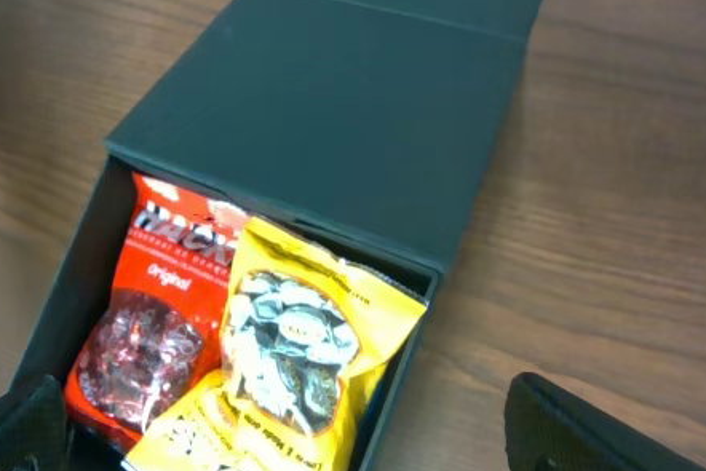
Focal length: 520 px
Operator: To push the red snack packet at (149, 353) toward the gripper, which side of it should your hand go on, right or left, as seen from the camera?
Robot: left
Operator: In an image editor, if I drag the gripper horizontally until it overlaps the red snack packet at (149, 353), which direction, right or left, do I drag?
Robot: left
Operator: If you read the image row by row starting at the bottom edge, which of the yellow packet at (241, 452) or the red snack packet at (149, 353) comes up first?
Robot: the yellow packet
